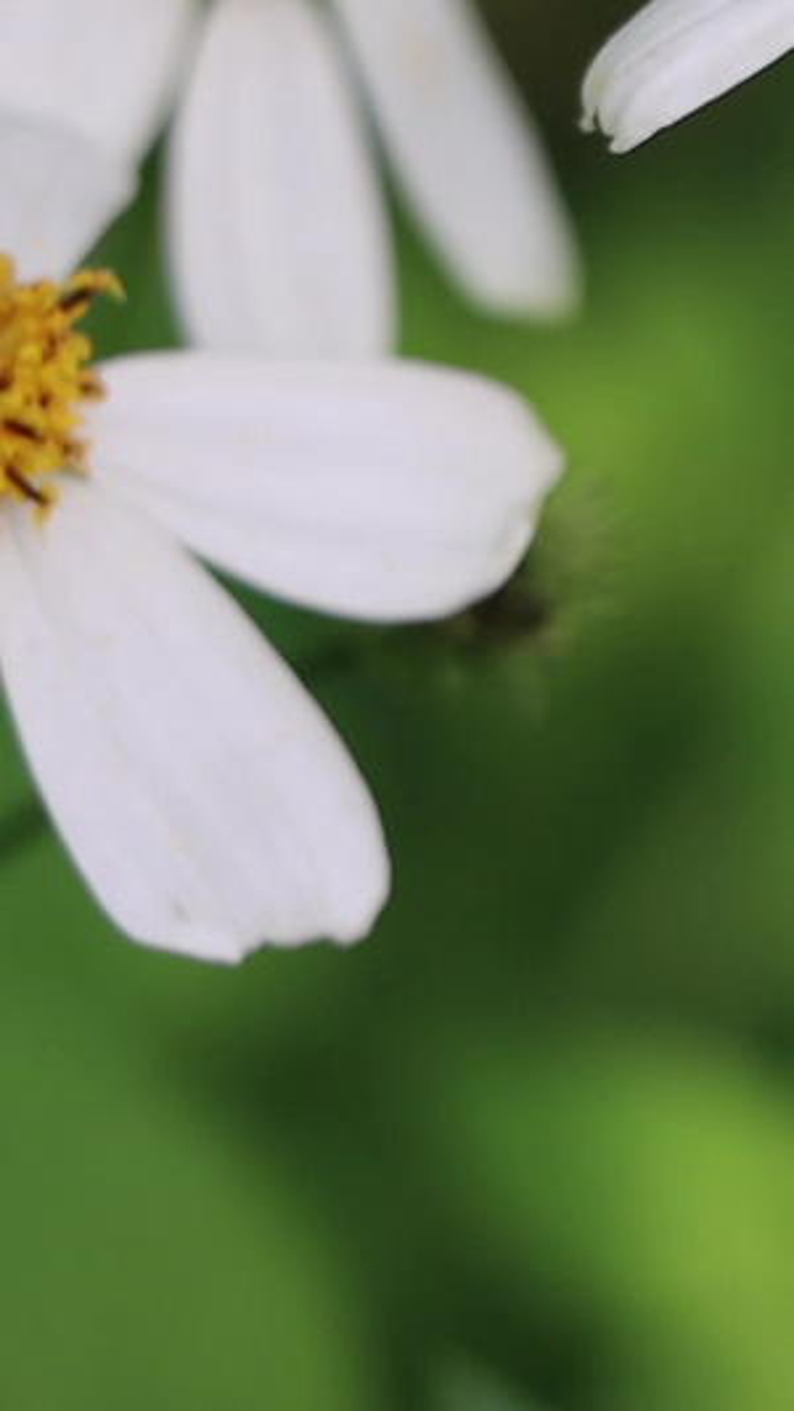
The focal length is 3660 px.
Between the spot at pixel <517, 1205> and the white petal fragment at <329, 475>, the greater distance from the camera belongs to the spot at pixel <517, 1205>.
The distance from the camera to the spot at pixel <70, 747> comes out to 0.102 m.
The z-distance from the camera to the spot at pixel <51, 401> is 0.104 m.
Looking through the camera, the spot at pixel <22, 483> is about 0.104 m away.
